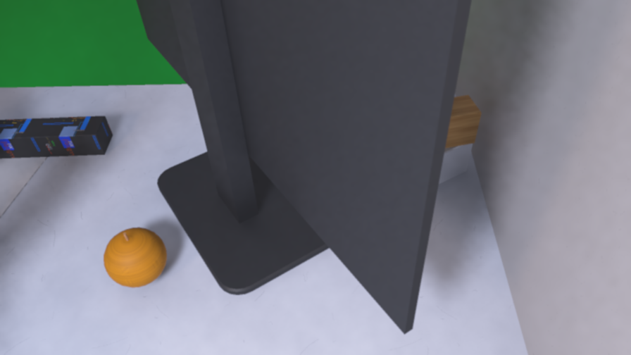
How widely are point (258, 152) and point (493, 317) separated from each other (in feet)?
0.915

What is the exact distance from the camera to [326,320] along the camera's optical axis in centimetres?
50.6

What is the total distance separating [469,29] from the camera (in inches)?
26.52

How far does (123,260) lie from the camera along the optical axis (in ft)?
1.655

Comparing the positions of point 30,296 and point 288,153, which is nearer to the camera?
point 288,153

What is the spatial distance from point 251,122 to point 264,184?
6.19 inches

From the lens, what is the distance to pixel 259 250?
558mm

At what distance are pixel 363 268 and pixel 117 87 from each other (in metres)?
0.577

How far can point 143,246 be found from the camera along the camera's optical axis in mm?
513

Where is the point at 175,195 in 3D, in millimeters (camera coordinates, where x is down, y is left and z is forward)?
(22, 168, 622)

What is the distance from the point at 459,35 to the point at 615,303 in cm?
21.4

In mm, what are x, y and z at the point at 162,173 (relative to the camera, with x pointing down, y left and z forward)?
(-5, 193, 650)

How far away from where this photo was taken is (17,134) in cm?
67.4

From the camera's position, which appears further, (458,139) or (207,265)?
(458,139)

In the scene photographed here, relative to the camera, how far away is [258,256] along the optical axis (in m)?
0.552

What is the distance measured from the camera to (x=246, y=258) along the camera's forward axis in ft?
1.808

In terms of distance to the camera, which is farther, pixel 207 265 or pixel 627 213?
pixel 207 265
